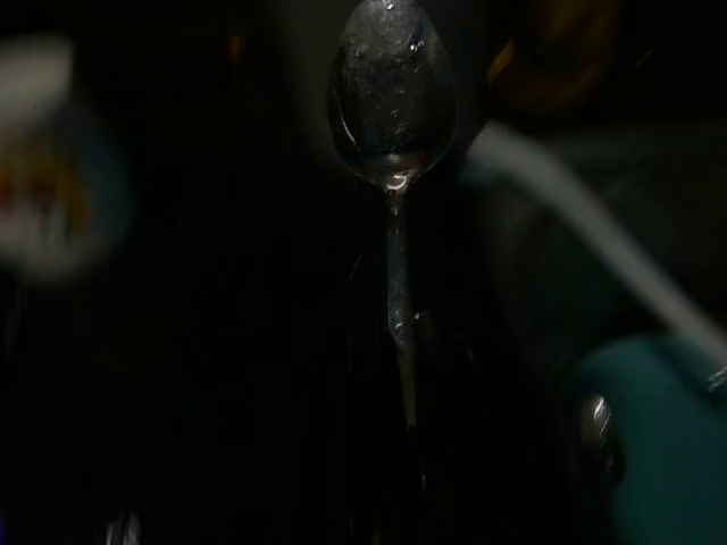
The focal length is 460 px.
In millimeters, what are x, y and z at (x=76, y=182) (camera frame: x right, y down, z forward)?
(-141, -42, 224)

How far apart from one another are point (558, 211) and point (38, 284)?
0.994 ft

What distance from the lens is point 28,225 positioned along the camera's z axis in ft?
0.730

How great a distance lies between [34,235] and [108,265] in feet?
0.118

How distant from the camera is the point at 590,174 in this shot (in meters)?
0.294

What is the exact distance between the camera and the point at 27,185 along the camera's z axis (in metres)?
0.212

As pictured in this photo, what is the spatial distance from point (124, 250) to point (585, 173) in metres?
0.282

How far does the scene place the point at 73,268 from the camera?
245 millimetres

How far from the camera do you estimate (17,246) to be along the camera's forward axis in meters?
0.231

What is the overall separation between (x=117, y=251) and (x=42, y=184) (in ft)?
0.165

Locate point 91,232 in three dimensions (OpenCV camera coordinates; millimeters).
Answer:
(-144, -19, 239)

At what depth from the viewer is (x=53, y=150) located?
0.211 metres

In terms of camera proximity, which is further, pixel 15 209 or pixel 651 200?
pixel 651 200

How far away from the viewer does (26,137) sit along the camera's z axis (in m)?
0.204

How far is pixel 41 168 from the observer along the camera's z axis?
0.211m

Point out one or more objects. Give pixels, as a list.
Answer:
- spoon [392, 102]
